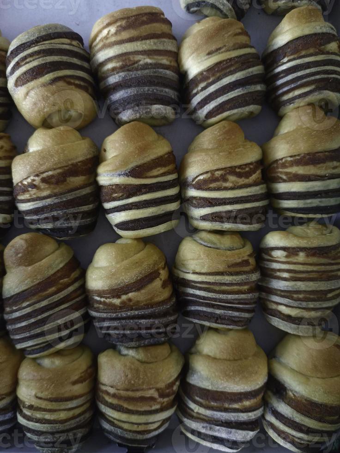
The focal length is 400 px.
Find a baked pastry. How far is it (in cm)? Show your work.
Pixel: (43, 295)
Endpoints: (34, 233), (51, 353)
Size in pixels = √((51 − 34)² + (353 − 233)²) = 121 px
True size ≈ 10.0 cm
Depth = focal length × true size ÷ size in pixels = 400 × 10.0 ÷ 121 = 33.1 cm
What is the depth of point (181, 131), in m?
0.37
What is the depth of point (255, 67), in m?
0.34
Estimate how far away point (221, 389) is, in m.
0.33
